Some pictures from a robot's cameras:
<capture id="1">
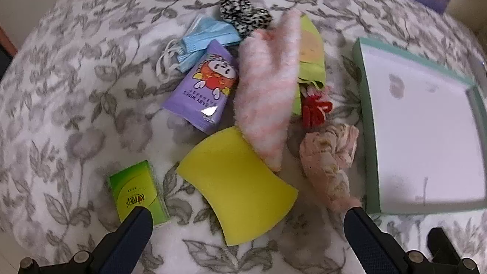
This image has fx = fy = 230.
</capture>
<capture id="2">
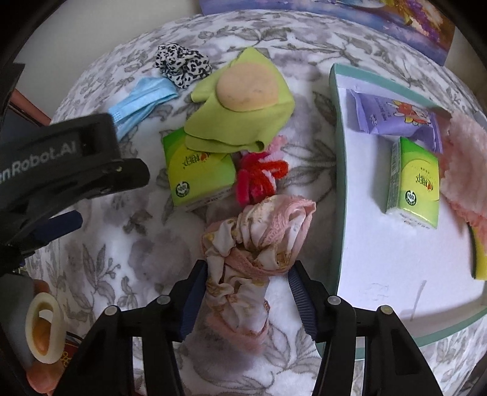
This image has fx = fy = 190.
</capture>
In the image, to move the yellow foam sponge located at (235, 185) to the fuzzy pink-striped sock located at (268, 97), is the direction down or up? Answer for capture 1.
up
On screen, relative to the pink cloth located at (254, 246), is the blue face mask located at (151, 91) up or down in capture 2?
up
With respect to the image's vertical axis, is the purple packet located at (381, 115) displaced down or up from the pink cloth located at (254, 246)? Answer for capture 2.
up
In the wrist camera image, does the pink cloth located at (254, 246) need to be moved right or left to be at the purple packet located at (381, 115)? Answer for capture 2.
right
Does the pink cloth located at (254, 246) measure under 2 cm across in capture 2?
no
